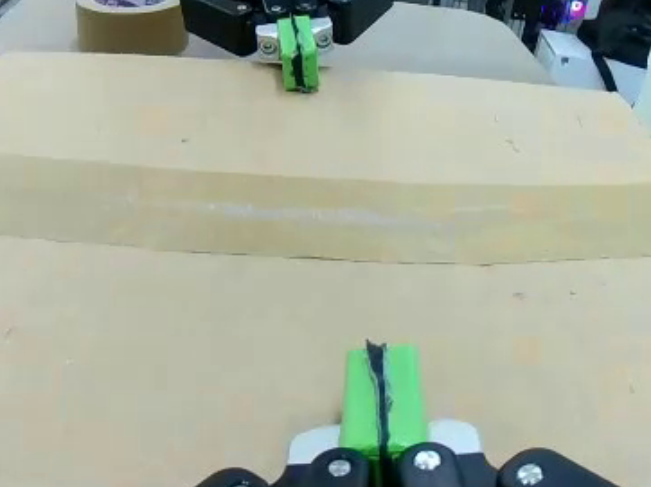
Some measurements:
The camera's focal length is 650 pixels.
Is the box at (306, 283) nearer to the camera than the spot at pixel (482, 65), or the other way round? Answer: box at (306, 283)
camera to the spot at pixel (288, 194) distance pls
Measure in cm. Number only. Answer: 23.8
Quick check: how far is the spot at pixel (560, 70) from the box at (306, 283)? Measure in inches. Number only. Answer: 76.9
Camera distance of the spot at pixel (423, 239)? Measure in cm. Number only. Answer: 22.4
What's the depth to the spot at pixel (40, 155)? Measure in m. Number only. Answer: 0.242
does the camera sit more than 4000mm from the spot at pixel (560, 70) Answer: no
